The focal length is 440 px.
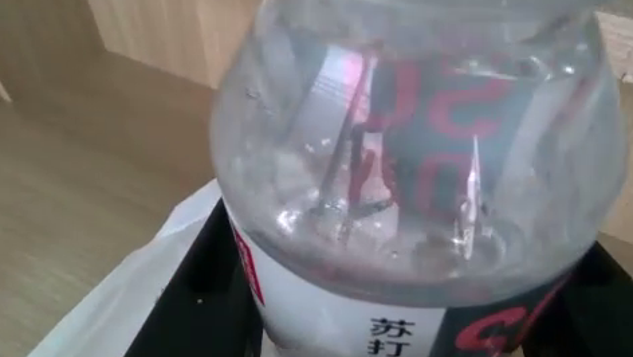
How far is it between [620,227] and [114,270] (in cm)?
47.8

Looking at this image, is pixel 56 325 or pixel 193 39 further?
pixel 193 39

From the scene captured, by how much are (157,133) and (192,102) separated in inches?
2.56

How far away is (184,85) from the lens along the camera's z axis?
1.857ft

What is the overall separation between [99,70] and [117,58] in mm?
32

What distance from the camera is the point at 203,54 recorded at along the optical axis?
52.5cm

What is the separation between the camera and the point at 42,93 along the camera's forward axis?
21.46 inches

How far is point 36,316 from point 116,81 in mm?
317

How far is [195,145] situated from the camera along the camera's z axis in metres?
0.493

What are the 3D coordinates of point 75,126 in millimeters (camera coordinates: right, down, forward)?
(-274, -59, 508)

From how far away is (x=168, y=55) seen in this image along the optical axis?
1.829ft

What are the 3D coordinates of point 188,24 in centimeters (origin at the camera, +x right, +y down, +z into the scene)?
(-14.6, -17.6, 50.5)

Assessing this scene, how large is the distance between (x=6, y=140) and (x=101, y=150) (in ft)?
0.347

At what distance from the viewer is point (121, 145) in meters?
0.491

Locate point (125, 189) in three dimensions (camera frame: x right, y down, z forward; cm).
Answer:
(-19.2, 1.1, 44.8)

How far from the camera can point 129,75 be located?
57.5 cm

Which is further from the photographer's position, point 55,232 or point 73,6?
point 73,6

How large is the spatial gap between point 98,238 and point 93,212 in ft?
0.105

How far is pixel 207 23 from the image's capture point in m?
0.489

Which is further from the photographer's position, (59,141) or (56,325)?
(59,141)

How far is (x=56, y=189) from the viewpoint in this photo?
44.5cm
